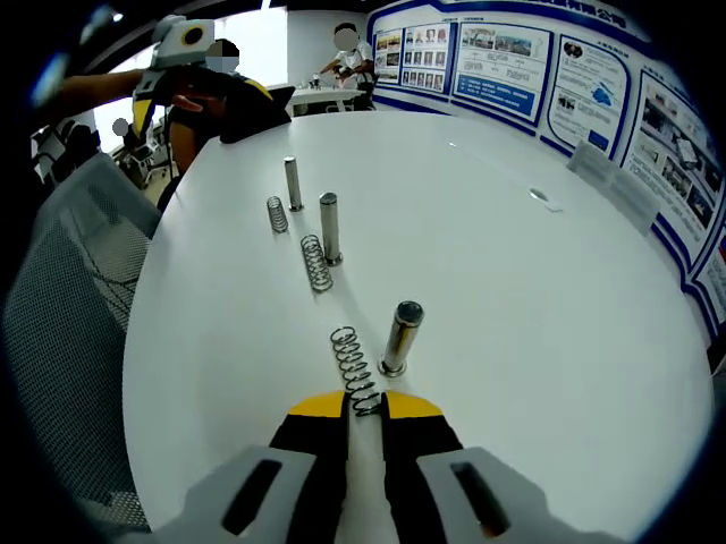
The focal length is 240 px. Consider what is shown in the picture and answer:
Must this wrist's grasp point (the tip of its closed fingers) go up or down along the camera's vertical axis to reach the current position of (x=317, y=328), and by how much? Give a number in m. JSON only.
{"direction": "up", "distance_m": 0.032}

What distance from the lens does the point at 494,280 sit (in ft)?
0.60

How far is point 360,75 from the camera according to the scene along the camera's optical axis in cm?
187.3

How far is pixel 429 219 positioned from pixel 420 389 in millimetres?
170

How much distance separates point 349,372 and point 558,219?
1.239ft

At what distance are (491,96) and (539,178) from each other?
85.92 inches

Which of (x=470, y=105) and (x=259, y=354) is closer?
(x=259, y=354)

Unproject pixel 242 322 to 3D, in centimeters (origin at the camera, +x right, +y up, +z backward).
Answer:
(-8.5, -2.9, -14.6)

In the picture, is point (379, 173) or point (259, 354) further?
point (379, 173)

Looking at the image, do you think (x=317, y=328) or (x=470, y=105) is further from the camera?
(x=470, y=105)

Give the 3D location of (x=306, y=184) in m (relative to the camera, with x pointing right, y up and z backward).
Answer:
(-0.076, 0.122, -0.279)

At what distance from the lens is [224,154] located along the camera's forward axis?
1.328 feet

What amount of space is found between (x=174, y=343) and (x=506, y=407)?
0.747 feet

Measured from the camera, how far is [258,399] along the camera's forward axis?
11.3cm

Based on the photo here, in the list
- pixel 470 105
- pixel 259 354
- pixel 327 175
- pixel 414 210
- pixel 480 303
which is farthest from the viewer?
pixel 470 105

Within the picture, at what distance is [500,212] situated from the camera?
262 mm

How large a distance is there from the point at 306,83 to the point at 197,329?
3.69 meters

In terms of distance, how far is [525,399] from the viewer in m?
0.12

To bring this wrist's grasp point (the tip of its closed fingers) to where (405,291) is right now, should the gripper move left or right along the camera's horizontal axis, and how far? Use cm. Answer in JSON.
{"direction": "right", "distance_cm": 2.4}

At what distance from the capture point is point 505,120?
5.377 ft

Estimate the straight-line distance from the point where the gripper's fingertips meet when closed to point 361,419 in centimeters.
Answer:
2.0

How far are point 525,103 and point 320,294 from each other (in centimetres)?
245.1

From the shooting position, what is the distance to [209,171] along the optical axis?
0.34 m

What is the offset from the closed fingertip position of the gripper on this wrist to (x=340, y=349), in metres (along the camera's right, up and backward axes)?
(-0.020, 0.020, -0.013)

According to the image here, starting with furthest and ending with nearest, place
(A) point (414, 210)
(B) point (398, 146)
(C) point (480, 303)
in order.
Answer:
(B) point (398, 146) > (A) point (414, 210) > (C) point (480, 303)

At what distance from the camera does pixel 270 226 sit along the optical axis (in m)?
0.22

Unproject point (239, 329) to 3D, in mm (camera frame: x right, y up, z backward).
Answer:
(-85, -33, -142)
